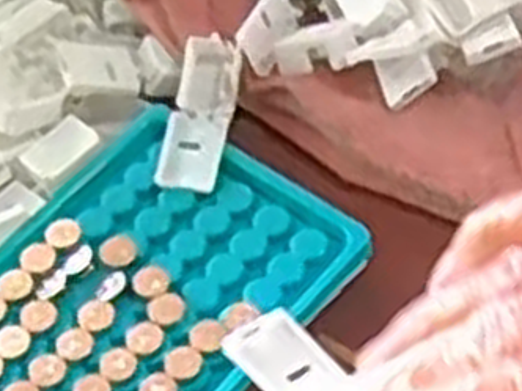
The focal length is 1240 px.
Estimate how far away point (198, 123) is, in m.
0.410
